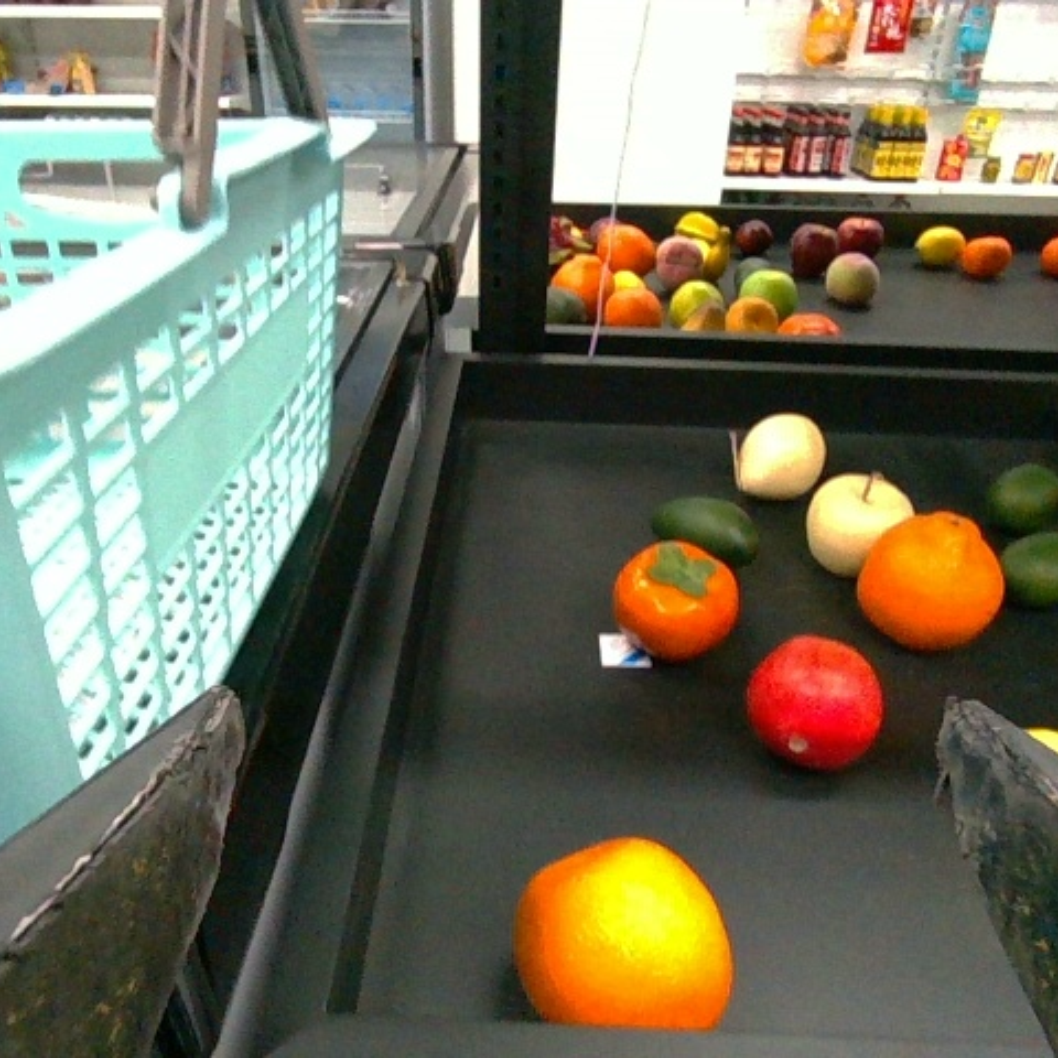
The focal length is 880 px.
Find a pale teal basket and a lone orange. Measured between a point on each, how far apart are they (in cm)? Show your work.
Pale teal basket: pixel (51, 395), depth ≈ 19.5 cm
Lone orange: pixel (622, 931), depth ≈ 37.2 cm
Gap across the image ≈ 24.9 cm
Depth gap = 37.2 - 19.5 = 17.7 cm
Straight-line distance = √(gap across the image² + depth gap²) = √(24.9² + 17.7²) = 30.5 cm
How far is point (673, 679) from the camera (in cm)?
63.2
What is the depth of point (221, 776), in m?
0.093
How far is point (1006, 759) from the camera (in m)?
0.087
